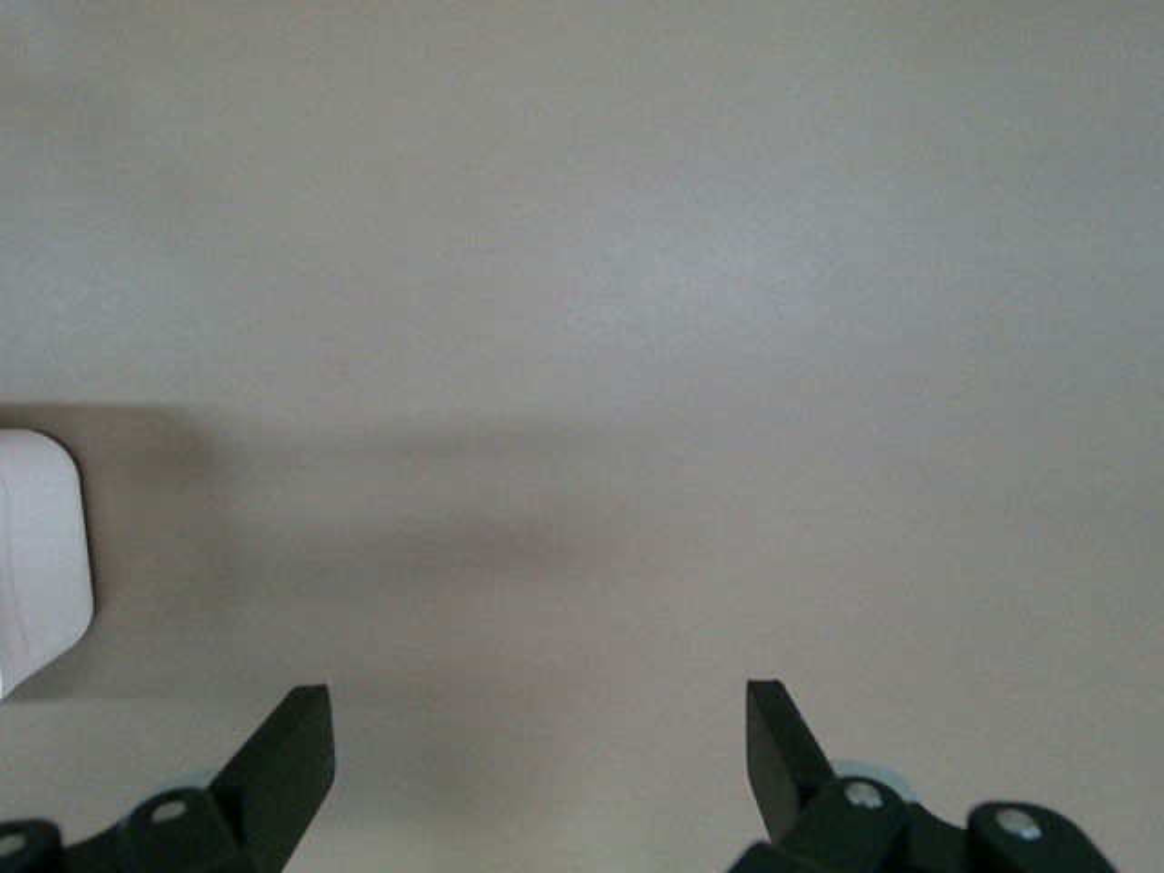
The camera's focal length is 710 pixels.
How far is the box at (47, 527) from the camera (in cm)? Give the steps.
Physical size ≈ 18.0 cm
Opposite edges: (47, 437), (47, 664)
Size in the image = 664 - 437 = 227 px
Distance = focal length × physical size / size in the image = 710 × 18.0 / 227 = 56.3 cm
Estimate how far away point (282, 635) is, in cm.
61.6
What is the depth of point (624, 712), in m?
0.621
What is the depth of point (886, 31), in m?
0.541
